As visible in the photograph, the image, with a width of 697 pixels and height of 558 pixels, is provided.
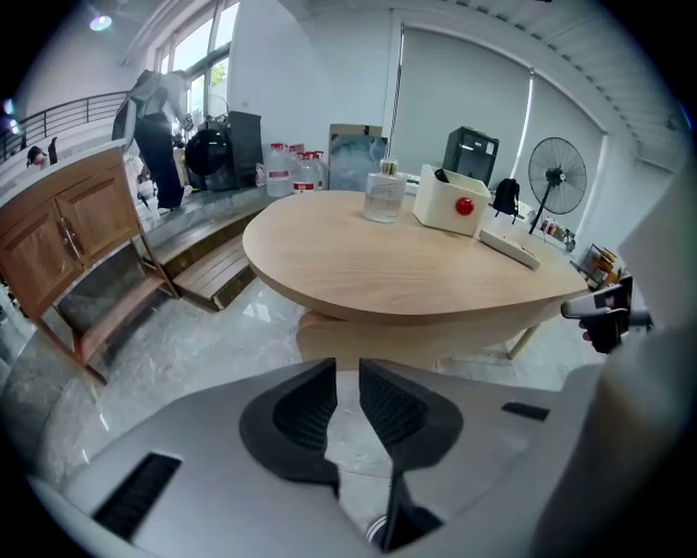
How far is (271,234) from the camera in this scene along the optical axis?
0.201 metres

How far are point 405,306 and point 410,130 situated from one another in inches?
94.14

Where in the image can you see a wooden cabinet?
(61,234)

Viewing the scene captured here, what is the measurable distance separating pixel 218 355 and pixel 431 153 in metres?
2.638

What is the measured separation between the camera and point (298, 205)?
324mm

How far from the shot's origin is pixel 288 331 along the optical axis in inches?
23.54

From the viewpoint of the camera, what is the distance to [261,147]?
1.606 metres

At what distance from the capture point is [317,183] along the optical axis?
4.850 feet

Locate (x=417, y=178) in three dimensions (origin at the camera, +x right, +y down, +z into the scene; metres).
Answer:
(0.909, -1.302, 1.845)

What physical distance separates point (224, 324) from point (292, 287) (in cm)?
67.3

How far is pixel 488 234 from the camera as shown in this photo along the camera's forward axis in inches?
9.57

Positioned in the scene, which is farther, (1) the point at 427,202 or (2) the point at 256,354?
(2) the point at 256,354

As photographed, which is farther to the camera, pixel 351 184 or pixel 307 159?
pixel 351 184

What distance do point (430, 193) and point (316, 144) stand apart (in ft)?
7.156

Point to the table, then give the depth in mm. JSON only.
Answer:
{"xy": [414, 277], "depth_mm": 151}

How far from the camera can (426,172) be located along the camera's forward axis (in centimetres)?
26.5

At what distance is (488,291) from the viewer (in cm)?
14.3

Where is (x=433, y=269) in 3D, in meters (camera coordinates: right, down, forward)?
(0.093, -0.010, 0.166)

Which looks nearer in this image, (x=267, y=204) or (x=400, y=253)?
(x=400, y=253)

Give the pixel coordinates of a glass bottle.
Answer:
(383, 193)

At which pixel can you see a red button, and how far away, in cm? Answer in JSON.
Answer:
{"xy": [466, 205], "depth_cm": 22.3}
